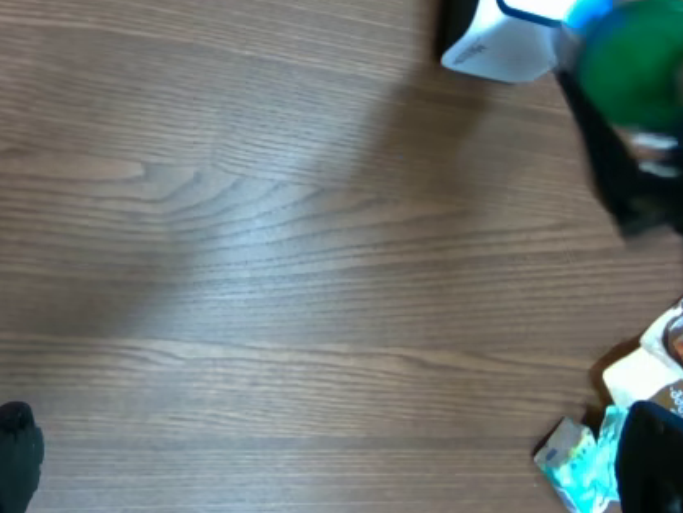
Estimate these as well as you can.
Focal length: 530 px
Which has the larger depth value, the surface at (295, 366) or the surface at (520, 454)?
=> the surface at (520, 454)
From where this photo was taken, how far away is the surface at (202, 484)?
=> 38.6 cm
Need the farther of the surface at (269, 346) and the surface at (13, 507) from the camera.
=> the surface at (269, 346)
